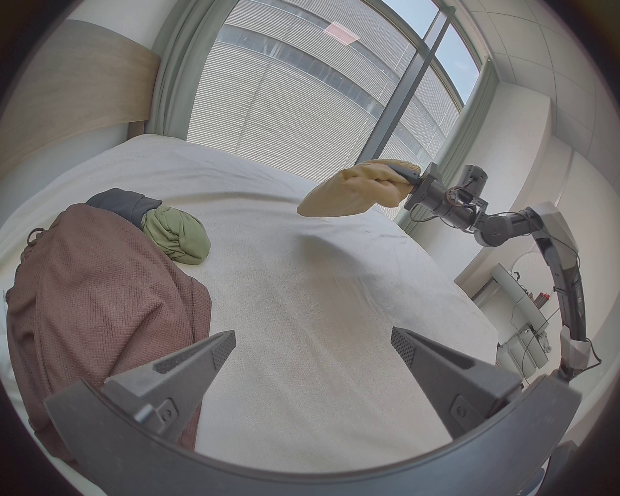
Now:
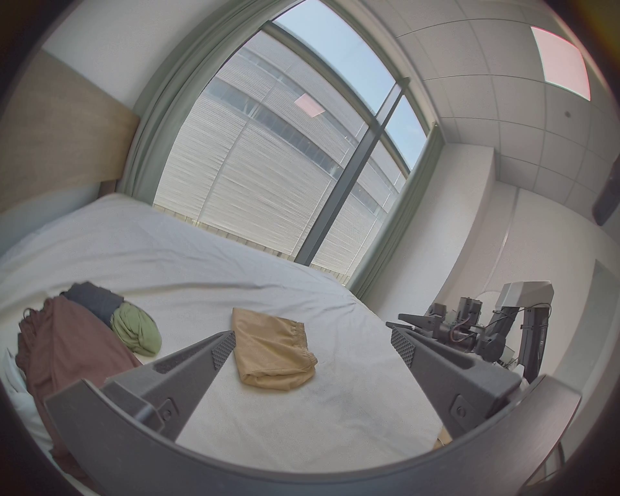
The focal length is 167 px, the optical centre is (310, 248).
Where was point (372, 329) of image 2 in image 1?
[426, 263]
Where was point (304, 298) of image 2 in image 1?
[359, 221]
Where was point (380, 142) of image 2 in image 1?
[430, 70]
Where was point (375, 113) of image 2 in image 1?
[422, 37]
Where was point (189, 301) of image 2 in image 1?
[240, 209]
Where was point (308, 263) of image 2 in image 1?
hidden
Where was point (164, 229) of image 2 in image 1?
[203, 155]
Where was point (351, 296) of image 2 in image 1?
[401, 230]
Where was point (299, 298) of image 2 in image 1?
[354, 221]
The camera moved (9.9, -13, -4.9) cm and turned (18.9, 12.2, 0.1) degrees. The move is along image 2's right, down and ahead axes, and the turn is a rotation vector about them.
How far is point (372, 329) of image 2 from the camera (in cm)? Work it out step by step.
Same point in image 1: (426, 263)
Lens distortion: too large to triangulate
Estimated depth ≈ 94.3 cm
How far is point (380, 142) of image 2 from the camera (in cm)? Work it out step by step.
Same point in image 1: (430, 70)
Lens distortion: too large to triangulate
Estimated depth ≈ 157.6 cm
